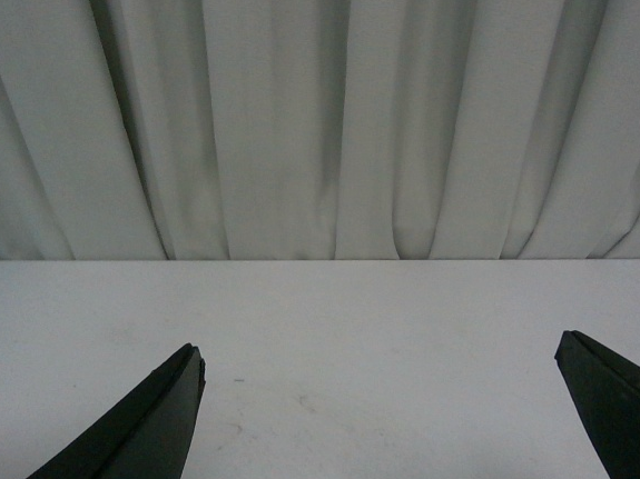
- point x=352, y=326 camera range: 491 millimeters
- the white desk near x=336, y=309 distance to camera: 517 millimeters
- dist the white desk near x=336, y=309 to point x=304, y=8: 317 millimeters
